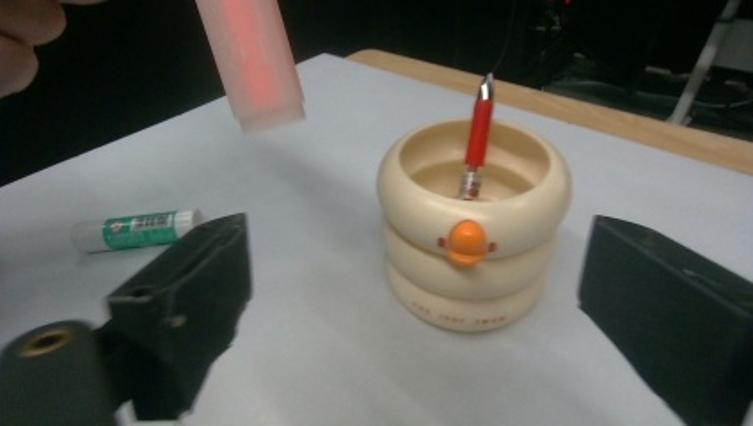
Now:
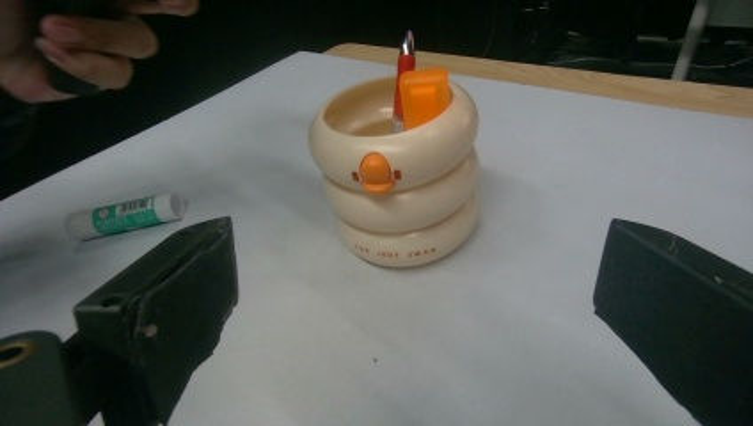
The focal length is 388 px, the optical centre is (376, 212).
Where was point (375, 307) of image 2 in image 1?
[432, 376]
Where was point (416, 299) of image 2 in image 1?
[477, 369]
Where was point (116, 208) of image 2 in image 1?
[131, 222]
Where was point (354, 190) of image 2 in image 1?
[428, 251]
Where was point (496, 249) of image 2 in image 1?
[561, 317]
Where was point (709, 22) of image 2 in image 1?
[716, 62]
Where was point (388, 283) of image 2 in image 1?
[444, 346]
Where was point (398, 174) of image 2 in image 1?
[493, 247]
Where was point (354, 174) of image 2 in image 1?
[440, 240]
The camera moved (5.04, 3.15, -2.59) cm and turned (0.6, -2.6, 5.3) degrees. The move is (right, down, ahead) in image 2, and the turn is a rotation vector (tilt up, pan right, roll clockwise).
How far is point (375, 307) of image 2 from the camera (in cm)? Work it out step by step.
In image 1: (432, 376)
Lens distortion: small
With the camera's turn undone = (432, 376) rotated by (-0.6, 2.6, -5.3) degrees = (466, 375)
Disparity in x = 466 - 375 = 91 px
Pixels from centre = 466 - 376 = 90 px
Depth = (focal length * move right - pixels from centre * move ahead) / disparity = (388 * 5.04 - 90 * (-2.59)) / 91 = (1955.52 - (-233.1)) / 91 = 2188.62 / 91 = 24.1 cm
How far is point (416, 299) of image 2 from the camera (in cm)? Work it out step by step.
In image 1: (477, 369)
Lens distortion: small
With the camera's turn undone = (477, 369) rotated by (-0.6, 2.6, -5.3) degrees = (511, 365)
Disparity in x = 511 - 416 = 95 px
Pixels from centre = 511 - 376 = 135 px
Depth = (focal length * move right - pixels from centre * move ahead) / disparity = (388 * 5.04 - 135 * (-2.59)) / 95 = (1955.52 - (-349.65)) / 95 = 2305.17 / 95 = 24.3 cm
